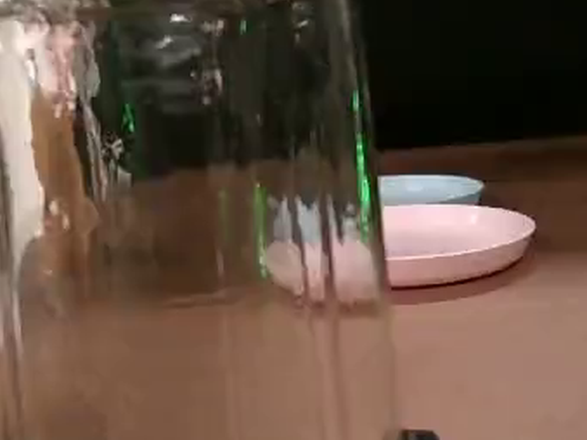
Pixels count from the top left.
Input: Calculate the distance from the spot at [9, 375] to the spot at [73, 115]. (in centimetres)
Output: Looks like 4.5 cm.
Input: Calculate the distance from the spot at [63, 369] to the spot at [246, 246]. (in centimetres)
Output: Looks like 3.7 cm.
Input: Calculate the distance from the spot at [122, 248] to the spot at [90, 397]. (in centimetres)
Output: Looks like 2.6 cm.
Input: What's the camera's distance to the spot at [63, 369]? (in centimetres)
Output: 11.1 cm.
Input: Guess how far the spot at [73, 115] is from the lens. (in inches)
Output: It's about 4.2 in away.
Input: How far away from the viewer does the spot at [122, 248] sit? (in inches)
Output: It's 4.3 in away.
